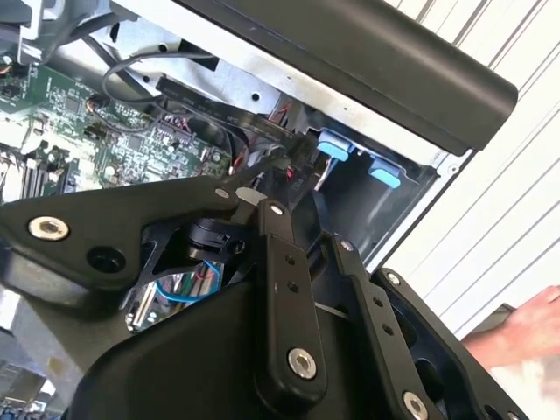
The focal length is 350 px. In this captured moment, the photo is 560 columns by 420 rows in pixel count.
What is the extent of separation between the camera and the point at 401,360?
0.251ft

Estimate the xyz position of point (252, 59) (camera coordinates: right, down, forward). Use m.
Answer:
(-0.011, -0.063, 0.145)

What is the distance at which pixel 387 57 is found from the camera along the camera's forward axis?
0.471 ft

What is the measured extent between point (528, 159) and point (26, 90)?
468 millimetres

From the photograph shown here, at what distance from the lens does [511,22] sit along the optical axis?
10.84 inches

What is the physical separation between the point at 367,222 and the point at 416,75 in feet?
0.350

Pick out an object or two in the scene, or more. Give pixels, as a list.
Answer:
- black wire (280, 161)

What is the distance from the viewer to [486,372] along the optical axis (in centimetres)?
9.0

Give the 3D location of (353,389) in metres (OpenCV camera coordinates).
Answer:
(0.016, 0.039, 0.073)

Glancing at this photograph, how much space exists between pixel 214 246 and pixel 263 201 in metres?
0.026

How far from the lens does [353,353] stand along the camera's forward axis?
0.271ft

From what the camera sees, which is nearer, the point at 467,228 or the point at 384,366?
the point at 384,366

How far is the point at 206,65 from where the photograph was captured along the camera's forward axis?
8.39 inches

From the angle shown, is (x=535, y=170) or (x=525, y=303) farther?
(x=525, y=303)

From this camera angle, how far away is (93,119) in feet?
1.024

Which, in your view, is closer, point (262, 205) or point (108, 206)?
point (108, 206)

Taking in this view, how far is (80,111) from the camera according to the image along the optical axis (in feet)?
1.011
